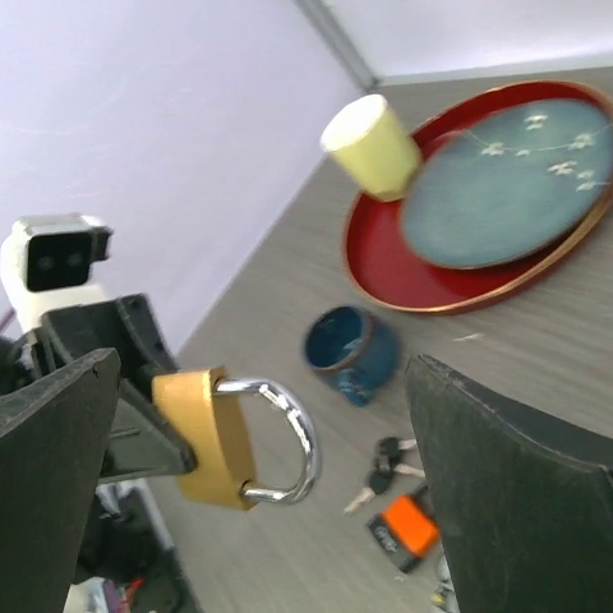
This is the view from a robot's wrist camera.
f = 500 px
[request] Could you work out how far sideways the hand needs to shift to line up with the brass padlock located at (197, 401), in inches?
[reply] 1.2 inches to the left
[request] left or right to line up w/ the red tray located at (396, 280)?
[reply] Right
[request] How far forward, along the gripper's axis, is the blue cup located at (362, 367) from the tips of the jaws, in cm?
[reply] Approx. 17.4 centimetres
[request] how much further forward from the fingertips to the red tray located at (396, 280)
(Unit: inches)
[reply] Approx. 11.7 inches
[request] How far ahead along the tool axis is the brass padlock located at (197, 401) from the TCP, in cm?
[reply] Approx. 3.1 centimetres
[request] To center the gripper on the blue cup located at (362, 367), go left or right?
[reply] Right
